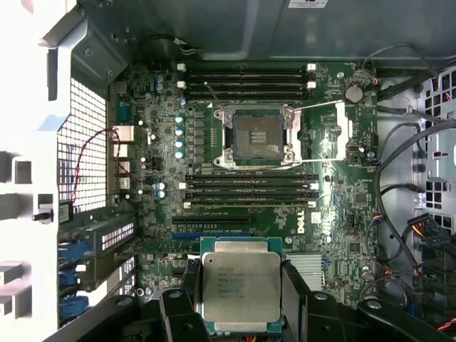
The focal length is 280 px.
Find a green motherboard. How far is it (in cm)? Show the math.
Location: (254, 149)
Edge pixels: (138, 178), (373, 184)
Apparent span = √((373 − 138)² + (184 − 178)²) = 235 px
True span ≈ 27.8 cm
Distance = focal length × true span / apparent span = 280 × 27.8 / 235 = 33.1 cm
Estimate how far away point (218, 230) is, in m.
0.332
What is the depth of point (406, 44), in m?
0.293
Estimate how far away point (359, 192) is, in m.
0.335
